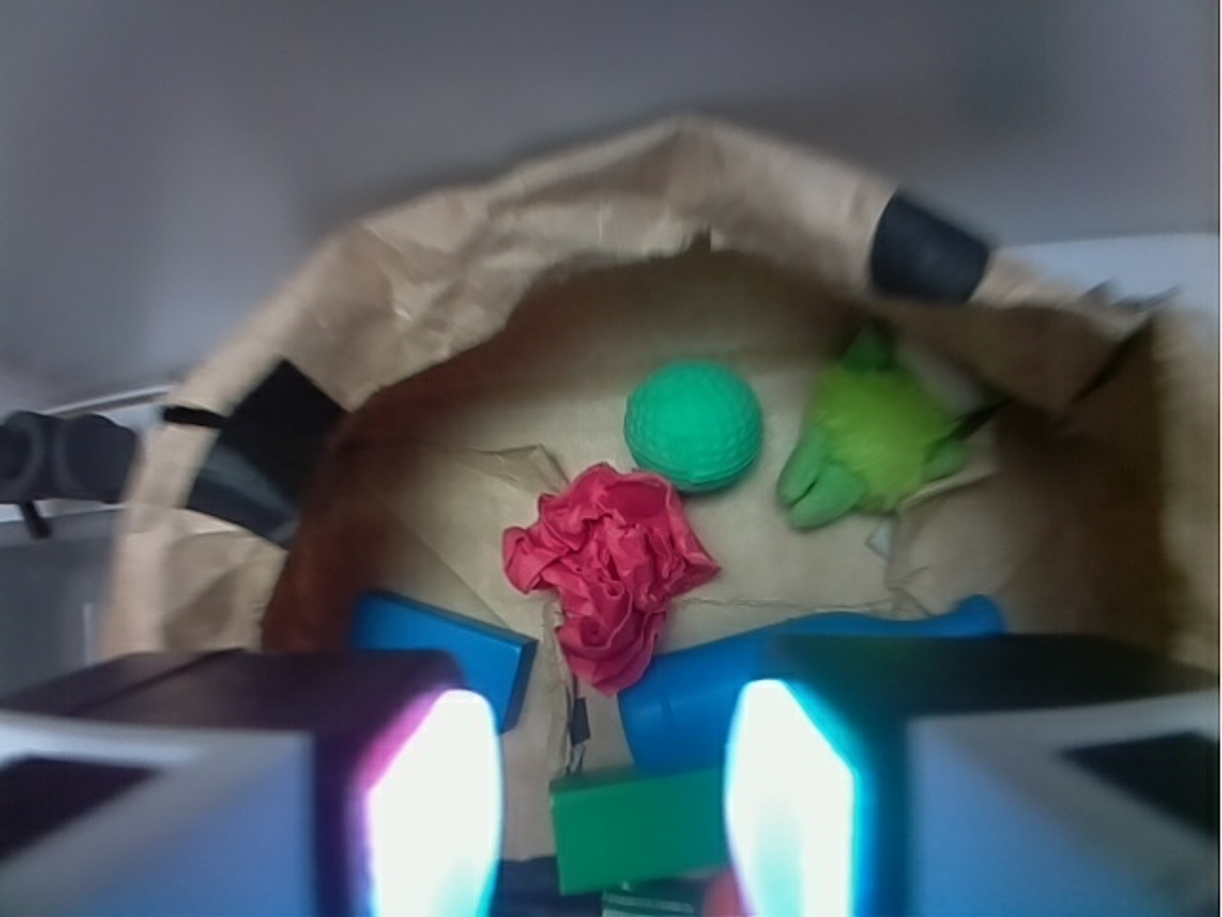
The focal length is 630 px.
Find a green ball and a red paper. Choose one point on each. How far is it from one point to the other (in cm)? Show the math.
Green ball: pixel (694, 425), depth ≈ 18.2 cm
Red paper: pixel (613, 543), depth ≈ 17.2 cm
Offset in the image plane ≈ 4.0 cm
Depth offset = 18.2 − 17.2 = 1.0 cm
Distance = √(offset in the image plane² + depth offset²) = √(4.0² + 1.0²) = 4.1 cm
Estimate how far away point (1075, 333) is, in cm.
9.7
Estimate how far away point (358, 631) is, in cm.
20.7
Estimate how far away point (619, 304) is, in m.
0.193
